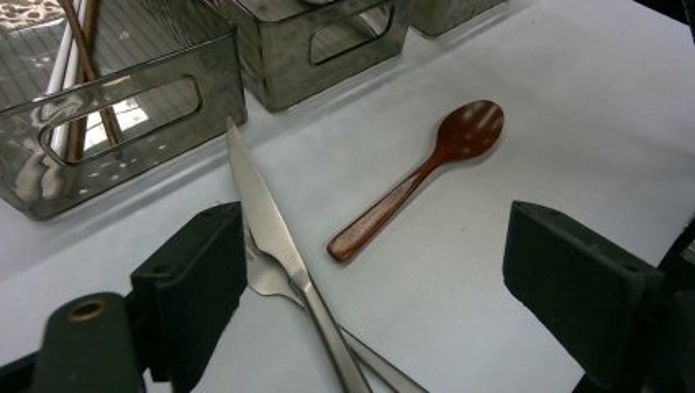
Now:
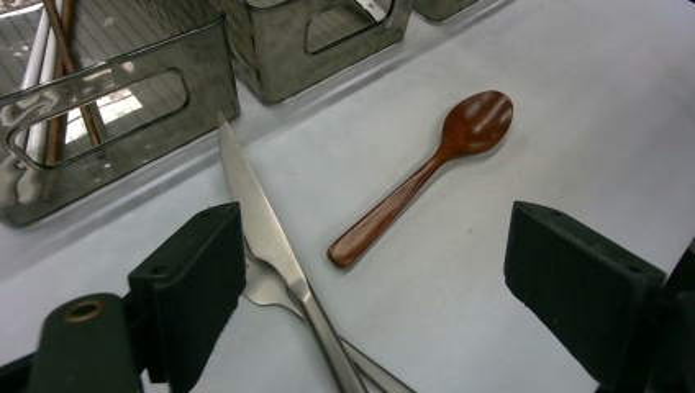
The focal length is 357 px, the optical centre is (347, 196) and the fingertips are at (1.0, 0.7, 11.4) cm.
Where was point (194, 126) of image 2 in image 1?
[204, 131]
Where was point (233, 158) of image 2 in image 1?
[241, 159]
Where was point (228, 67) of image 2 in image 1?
[237, 76]
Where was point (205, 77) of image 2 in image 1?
[215, 85]
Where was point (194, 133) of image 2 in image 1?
[204, 137]
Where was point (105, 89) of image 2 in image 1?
[124, 94]
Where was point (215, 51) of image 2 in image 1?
[226, 61]
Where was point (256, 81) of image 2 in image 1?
[262, 89]
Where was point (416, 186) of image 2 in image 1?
[411, 187]
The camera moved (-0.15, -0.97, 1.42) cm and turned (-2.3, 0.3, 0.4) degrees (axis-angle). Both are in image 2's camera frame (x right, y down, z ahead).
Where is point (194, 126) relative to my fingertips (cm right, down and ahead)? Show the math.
Same point in image 1: (204, 131)
Lens distortion: small
Without the rotation = (204, 131) rotated by (2.3, -0.3, -0.4) degrees = (200, 117)
Shift in y = 117 − 126 = -9 px, too small to triangulate
Depth ≈ 22.7 cm
Right of the camera = (x − centre x) × depth / focal length = (194 − 347) × 22.7 / 357 = -9.7 cm
Down from the camera = (y − centre y) × depth / focal length = (126 − 196) × 22.7 / 357 = -4.5 cm
From the fingertips = (right, down, depth) − fingertips = (-9.7, -4.5, 22.7) − (1.0, 0.7, 11.4) = (-10.7, -5.2, 11.3) cm
Between the fingers? no
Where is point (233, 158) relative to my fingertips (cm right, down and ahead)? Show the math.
Same point in image 1: (241, 159)
Lens distortion: small, but there's too little parallax to triangulate reliably
Depth ≈ 21.2 cm
Right of the camera = (x − centre x) × depth / focal length = (233 − 347) × 21.2 / 357 = -6.8 cm
Down from the camera = (y − centre y) × depth / focal length = (158 − 196) × 21.2 / 357 = -2.3 cm
From the fingertips = (right, down, depth) − fingertips = (-6.8, -2.3, 21.2) − (1.0, 0.7, 11.4) = (-7.8, -3.0, 9.8) cm
Between the fingers? no
